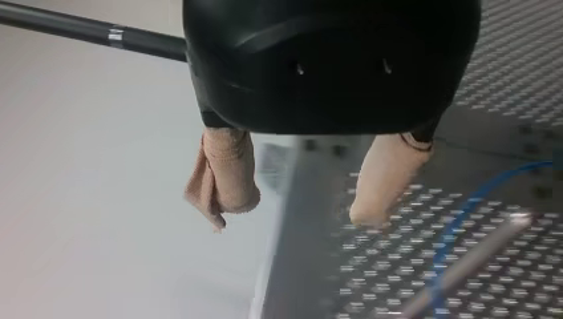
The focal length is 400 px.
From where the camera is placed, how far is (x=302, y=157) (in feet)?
1.322

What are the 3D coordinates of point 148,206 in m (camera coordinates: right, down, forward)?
(-0.120, 0.030, 0.351)

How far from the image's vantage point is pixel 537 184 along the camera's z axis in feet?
1.387

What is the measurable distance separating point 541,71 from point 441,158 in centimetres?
24.8

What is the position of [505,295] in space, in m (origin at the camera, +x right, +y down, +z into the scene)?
(0.186, 0.105, 0.343)

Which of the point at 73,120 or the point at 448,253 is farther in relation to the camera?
the point at 73,120

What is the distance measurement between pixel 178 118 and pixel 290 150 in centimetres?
12.9

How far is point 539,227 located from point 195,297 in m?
0.326

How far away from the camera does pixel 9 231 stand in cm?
32.2

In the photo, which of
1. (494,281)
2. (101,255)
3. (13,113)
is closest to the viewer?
(101,255)

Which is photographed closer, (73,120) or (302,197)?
(302,197)

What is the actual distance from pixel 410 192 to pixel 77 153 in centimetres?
32.2

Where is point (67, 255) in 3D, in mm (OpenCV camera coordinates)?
(-170, 65, 315)

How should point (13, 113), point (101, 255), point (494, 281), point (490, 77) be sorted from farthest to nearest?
1. point (490, 77)
2. point (13, 113)
3. point (494, 281)
4. point (101, 255)

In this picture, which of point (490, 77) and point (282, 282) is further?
point (490, 77)

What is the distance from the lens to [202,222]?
1.146ft

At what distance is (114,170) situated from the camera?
37.6cm

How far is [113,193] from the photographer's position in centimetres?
35.5

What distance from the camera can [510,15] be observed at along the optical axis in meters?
0.623

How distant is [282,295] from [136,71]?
331 mm

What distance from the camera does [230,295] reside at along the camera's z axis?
0.312 m

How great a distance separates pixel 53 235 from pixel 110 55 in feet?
0.861

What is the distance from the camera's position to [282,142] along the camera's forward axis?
0.432 meters
